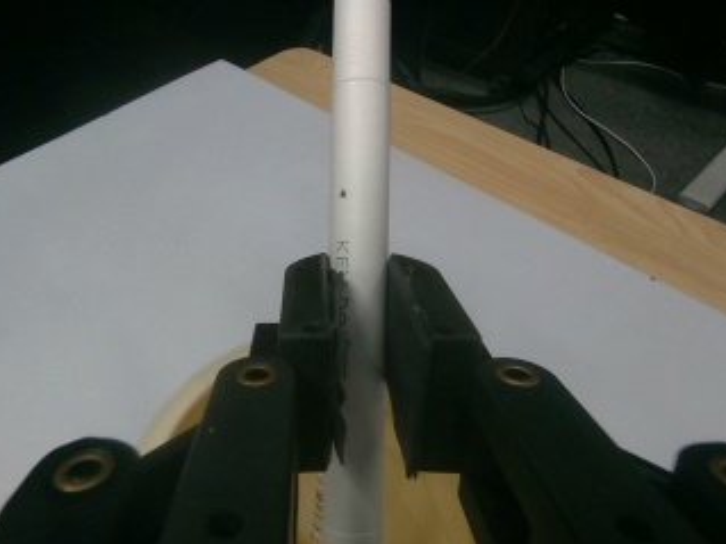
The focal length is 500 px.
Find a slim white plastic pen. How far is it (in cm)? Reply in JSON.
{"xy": [360, 183], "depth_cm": 9.7}
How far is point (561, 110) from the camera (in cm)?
145.4
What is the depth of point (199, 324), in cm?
27.2
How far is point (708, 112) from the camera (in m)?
1.393
